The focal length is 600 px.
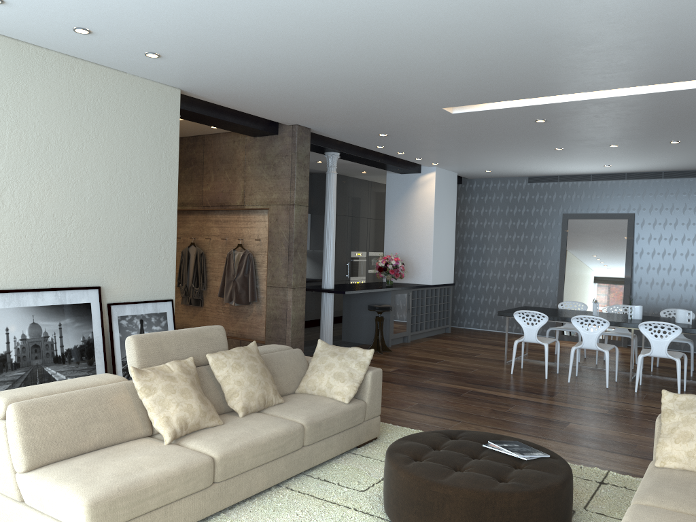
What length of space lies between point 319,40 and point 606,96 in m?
2.89

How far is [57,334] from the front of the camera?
474cm

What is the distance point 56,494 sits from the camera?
109 inches

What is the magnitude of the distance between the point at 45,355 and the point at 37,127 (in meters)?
1.75

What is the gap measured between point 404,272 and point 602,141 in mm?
3753

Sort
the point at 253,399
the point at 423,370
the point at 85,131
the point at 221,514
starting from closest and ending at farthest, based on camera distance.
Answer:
the point at 221,514, the point at 253,399, the point at 85,131, the point at 423,370

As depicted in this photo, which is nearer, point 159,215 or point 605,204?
point 159,215

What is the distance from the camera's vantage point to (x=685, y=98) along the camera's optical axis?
550 cm

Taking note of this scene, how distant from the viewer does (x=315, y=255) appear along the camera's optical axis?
1190 cm

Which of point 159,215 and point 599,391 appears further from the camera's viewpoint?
point 599,391

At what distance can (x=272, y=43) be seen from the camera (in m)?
4.39

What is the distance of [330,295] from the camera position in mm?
8693

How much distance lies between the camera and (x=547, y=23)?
3.83 metres

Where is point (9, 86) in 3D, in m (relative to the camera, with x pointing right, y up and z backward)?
(-2.50, 1.28, -4.44)

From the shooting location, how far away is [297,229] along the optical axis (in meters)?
7.32

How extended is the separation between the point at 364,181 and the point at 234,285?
224 inches

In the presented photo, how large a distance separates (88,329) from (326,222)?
4.29 metres

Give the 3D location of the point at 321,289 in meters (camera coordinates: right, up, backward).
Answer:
(-0.38, -0.41, -8.48)

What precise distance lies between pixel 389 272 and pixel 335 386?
5.39 meters

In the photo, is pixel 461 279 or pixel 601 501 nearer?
pixel 601 501

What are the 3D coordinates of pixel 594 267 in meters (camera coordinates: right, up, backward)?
(4.35, -0.11, -10.65)

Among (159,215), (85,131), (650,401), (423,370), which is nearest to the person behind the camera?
(85,131)

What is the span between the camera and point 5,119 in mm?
4429
